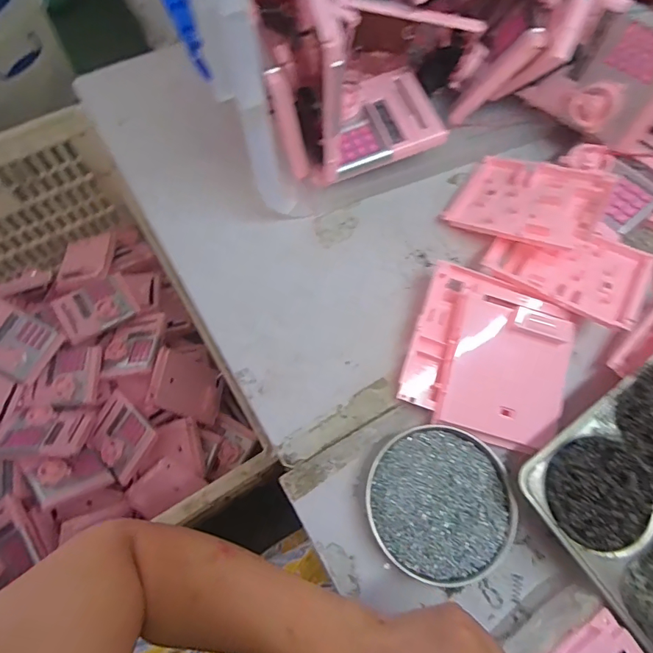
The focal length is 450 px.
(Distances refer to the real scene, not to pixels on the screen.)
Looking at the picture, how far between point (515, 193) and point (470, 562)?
1.366 feet

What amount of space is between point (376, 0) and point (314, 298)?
0.327 m

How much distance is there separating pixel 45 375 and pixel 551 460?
99.9 centimetres

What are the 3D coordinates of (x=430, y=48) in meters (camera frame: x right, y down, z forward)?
(0.123, -0.328, 0.528)

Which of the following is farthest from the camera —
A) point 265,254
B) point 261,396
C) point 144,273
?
point 144,273

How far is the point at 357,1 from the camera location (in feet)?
1.559

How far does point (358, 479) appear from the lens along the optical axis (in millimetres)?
440

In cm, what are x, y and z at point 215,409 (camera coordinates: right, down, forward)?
(-25.1, 18.8, 100.7)

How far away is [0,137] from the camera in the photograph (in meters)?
0.900

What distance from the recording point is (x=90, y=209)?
44.50 inches

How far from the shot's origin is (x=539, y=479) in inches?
15.88

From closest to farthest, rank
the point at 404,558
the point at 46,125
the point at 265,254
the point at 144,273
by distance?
the point at 404,558
the point at 265,254
the point at 46,125
the point at 144,273

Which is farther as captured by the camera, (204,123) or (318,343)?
(204,123)

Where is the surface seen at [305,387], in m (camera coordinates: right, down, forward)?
(-0.022, 0.064, 0.462)

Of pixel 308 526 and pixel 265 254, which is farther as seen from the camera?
pixel 265 254

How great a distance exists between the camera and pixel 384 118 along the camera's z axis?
0.545 metres

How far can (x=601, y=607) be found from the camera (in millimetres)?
377

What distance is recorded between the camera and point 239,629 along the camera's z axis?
1.050 ft

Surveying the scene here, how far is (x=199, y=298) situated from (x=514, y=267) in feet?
1.169

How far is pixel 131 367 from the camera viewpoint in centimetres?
96.8

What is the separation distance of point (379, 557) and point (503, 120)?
1.738 ft

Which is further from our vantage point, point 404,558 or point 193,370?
point 193,370

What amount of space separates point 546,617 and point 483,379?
0.684ft
